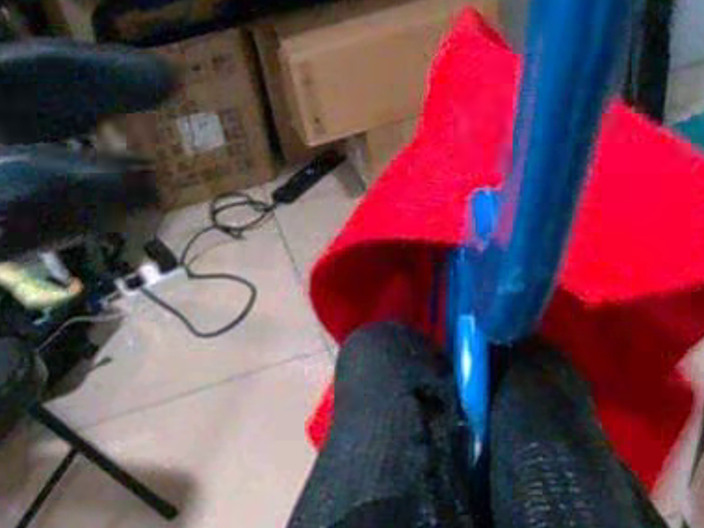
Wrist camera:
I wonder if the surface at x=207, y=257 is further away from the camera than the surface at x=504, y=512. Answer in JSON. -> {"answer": true}
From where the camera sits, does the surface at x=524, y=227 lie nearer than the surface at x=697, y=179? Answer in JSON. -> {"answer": true}
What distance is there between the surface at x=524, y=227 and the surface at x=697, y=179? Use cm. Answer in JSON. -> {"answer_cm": 6.4}
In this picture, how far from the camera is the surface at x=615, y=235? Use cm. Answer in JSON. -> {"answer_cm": 10.0}
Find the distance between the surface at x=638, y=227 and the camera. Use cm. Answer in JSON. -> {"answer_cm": 10.2}
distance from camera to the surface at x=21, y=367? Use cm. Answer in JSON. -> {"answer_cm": 93.3}
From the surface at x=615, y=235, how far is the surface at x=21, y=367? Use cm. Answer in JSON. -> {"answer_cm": 95.1}
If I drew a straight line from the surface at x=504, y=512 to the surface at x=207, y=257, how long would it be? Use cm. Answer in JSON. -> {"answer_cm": 161.9}
